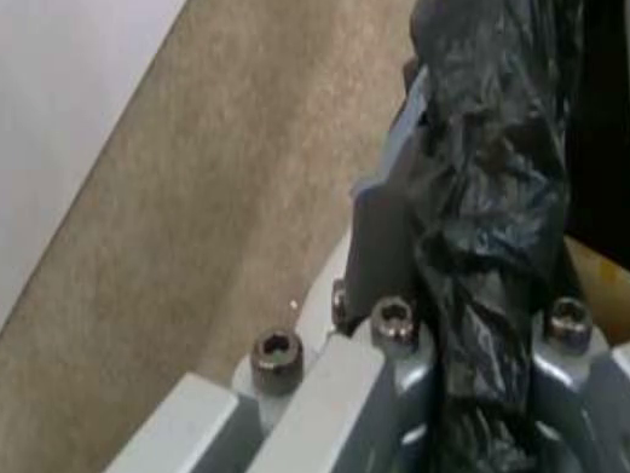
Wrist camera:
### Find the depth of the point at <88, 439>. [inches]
18.1 in.

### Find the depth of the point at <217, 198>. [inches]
21.3 in.

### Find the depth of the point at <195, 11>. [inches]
23.9 in.

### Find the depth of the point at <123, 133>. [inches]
21.5 in.

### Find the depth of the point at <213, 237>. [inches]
20.8 in.

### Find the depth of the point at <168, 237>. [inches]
20.5 in.

